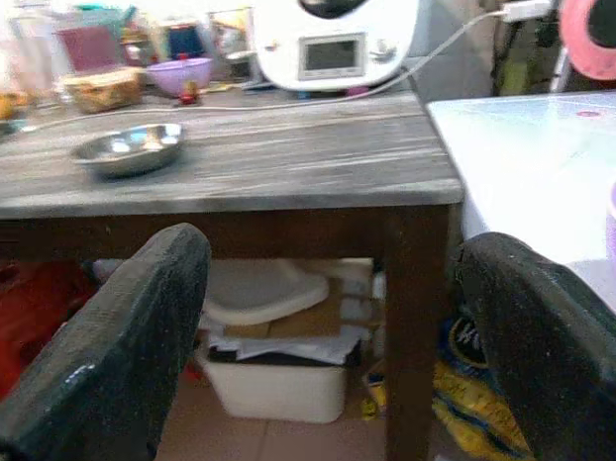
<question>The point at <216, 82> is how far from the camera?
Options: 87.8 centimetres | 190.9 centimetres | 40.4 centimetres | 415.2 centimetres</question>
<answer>87.8 centimetres</answer>
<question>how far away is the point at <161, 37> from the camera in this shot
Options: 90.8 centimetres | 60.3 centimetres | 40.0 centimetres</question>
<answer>90.8 centimetres</answer>
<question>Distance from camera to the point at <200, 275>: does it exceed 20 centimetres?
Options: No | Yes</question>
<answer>No</answer>
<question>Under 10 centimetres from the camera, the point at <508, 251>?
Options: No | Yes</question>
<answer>Yes</answer>
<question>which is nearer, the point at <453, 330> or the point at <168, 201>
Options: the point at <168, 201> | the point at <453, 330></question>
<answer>the point at <168, 201></answer>
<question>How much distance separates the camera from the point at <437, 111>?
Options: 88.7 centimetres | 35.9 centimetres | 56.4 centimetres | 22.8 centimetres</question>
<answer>56.4 centimetres</answer>
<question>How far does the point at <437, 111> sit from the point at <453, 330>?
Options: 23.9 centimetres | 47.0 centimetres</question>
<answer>47.0 centimetres</answer>
